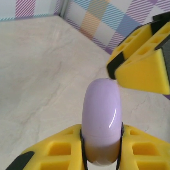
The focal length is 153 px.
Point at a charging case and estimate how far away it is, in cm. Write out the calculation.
Pixel: (101, 112)
Edges: (81, 121), (121, 121)
Apparent span = 121 − 81 = 40 px
True span ≈ 1.9 cm
Depth = focal length × true span / apparent span = 153 × 1.9 / 40 = 7.3 cm
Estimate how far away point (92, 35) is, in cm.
77.2
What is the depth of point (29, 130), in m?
0.308
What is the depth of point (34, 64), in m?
0.442
